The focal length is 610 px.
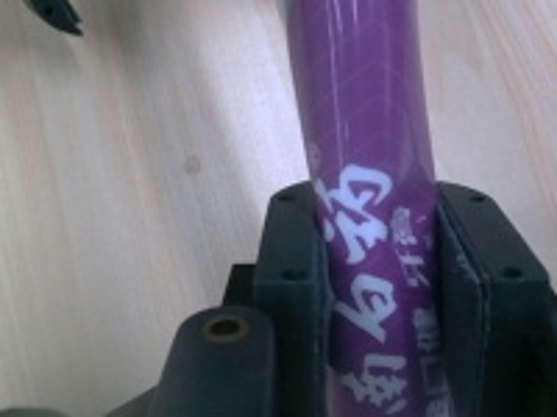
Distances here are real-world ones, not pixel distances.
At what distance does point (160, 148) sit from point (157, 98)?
0.064ft

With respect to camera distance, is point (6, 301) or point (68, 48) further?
point (68, 48)

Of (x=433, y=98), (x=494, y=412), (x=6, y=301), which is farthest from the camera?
(x=433, y=98)

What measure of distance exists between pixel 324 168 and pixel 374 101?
1.2cm

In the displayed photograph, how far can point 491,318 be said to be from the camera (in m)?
0.072

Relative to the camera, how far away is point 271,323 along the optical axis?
0.072m

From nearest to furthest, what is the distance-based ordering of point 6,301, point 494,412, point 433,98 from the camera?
point 494,412, point 6,301, point 433,98

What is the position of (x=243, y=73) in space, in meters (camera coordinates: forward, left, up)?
(0.215, 0.012, 0.048)

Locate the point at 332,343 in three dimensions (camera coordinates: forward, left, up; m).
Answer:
(0.091, -0.008, -0.020)

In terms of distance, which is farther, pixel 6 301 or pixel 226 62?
pixel 226 62

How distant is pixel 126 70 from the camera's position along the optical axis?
0.705 ft

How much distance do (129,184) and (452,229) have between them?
13.5cm

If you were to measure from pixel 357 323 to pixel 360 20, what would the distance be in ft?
0.141

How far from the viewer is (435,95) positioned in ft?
0.698

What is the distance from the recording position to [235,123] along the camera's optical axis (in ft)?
0.682

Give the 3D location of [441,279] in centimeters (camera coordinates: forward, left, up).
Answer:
(8.9, -2.4, -1.1)

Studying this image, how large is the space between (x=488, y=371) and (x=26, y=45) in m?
0.199

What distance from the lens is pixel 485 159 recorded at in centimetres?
20.4

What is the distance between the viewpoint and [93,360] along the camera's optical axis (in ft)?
0.590

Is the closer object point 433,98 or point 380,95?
point 380,95

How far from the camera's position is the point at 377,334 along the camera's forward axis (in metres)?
0.087

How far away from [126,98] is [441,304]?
0.499ft

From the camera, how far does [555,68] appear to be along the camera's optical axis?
0.218m
